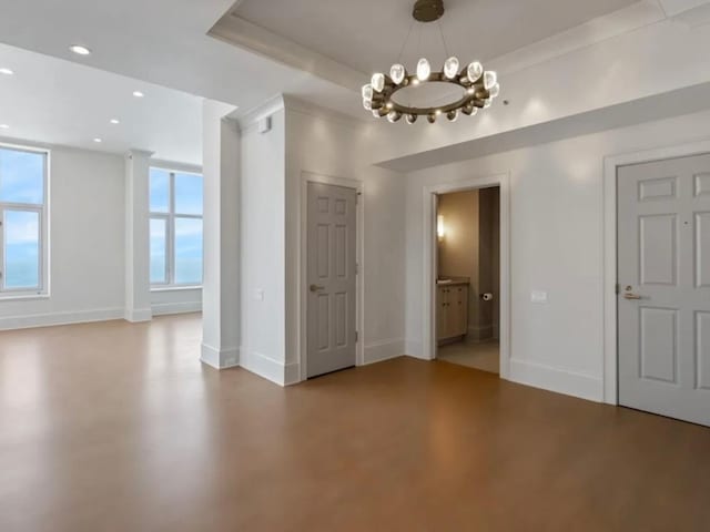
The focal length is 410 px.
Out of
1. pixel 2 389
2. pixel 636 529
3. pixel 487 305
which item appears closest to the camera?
pixel 636 529

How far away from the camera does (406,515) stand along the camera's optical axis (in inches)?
84.0

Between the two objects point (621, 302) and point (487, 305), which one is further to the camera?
point (487, 305)

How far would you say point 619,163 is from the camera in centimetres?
367

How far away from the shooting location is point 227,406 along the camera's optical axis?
372 cm

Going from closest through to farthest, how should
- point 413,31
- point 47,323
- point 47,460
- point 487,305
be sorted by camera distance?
point 47,460 < point 413,31 < point 487,305 < point 47,323

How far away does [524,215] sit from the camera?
4.35m

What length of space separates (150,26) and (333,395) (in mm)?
3415

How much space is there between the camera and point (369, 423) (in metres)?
3.33

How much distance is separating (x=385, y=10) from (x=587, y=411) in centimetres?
373

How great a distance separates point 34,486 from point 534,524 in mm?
2827

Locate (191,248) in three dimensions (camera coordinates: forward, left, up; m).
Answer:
(9.98, 4.02, 0.42)

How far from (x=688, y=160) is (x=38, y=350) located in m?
7.97

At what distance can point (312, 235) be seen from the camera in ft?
14.8

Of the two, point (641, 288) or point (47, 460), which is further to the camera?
point (641, 288)

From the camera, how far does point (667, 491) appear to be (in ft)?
7.71

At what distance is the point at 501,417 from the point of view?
3.44 m

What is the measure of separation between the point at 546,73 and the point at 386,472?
3.50 metres

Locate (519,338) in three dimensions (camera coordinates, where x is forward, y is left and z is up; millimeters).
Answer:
(4402, -1787, -788)

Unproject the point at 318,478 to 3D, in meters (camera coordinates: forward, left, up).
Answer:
(2.50, 0.22, -1.31)

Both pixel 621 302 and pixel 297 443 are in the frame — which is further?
pixel 621 302

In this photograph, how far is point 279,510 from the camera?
2188 millimetres

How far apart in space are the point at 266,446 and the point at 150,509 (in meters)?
0.87
